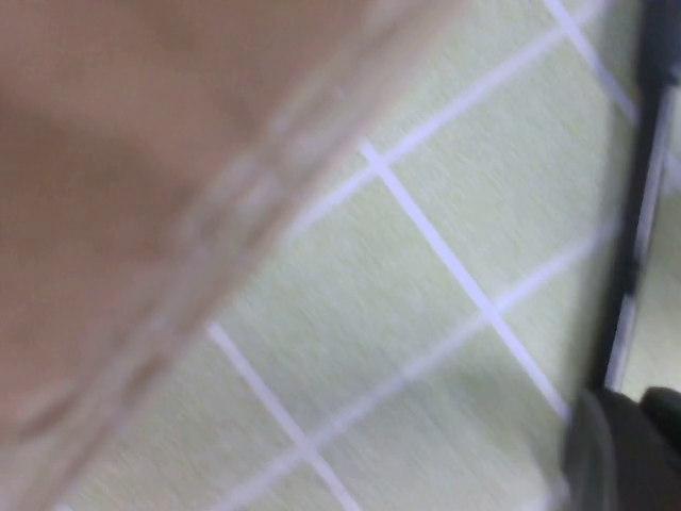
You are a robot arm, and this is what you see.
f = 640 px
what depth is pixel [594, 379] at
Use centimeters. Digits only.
9.8

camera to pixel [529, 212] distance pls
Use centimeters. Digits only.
11.9

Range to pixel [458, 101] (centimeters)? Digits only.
11.6

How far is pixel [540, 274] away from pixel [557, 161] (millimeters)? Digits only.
21

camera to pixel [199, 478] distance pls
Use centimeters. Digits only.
11.8

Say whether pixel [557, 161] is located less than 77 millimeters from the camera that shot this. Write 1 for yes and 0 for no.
0

